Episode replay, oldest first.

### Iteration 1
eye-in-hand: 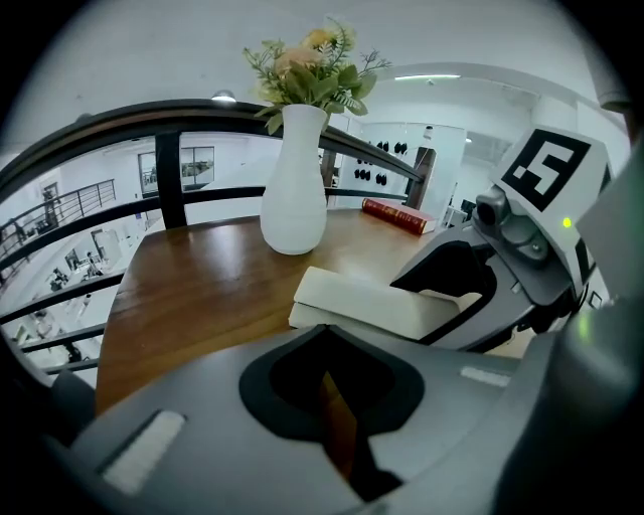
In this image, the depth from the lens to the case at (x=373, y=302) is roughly 126 mm.
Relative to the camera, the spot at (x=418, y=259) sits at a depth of 152 mm.
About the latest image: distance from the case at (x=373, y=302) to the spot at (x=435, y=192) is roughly 3511 mm

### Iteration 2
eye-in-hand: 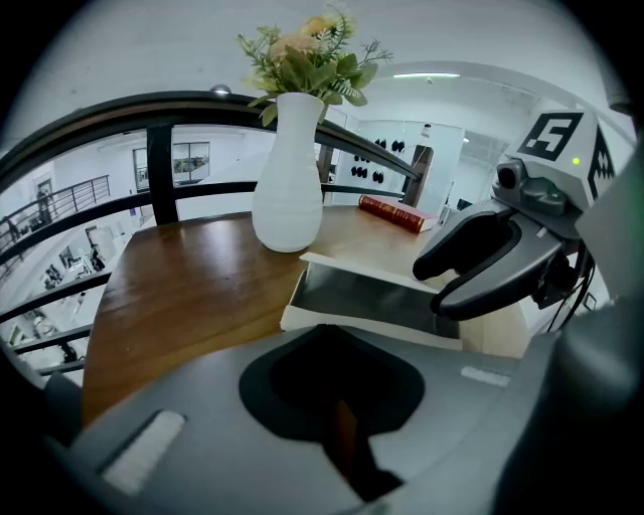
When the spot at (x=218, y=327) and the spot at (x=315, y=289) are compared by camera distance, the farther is the spot at (x=315, y=289).
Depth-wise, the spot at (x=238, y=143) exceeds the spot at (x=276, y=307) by 3581 mm.
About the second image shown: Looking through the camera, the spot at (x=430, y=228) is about 520 mm away.
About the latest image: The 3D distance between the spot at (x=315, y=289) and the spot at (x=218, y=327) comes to 96 mm.
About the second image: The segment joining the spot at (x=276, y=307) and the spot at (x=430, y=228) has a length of 616 mm.
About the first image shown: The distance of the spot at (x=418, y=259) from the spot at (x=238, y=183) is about 1967 mm.
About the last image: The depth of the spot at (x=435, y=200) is 2577 mm.
